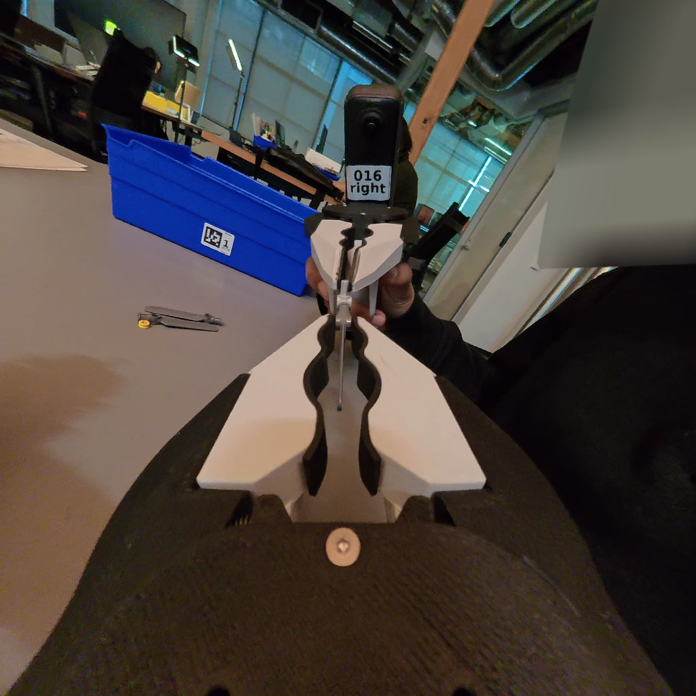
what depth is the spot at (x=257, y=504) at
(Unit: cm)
approximately 6.0 centimetres
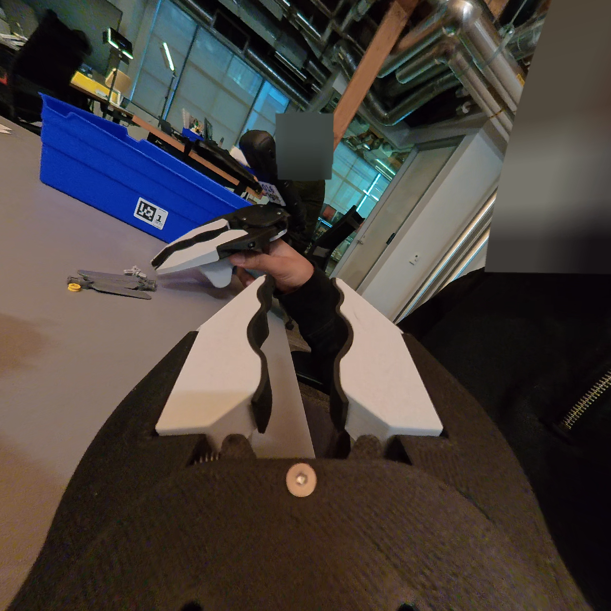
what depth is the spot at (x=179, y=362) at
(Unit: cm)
approximately 8.1 centimetres
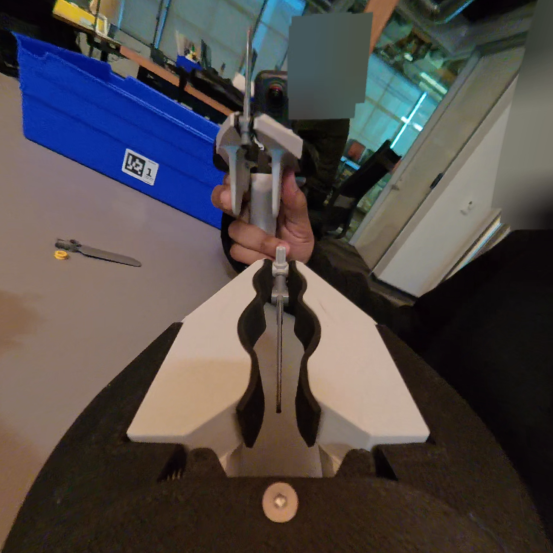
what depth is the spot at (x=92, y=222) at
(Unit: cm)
approximately 30.5 centimetres
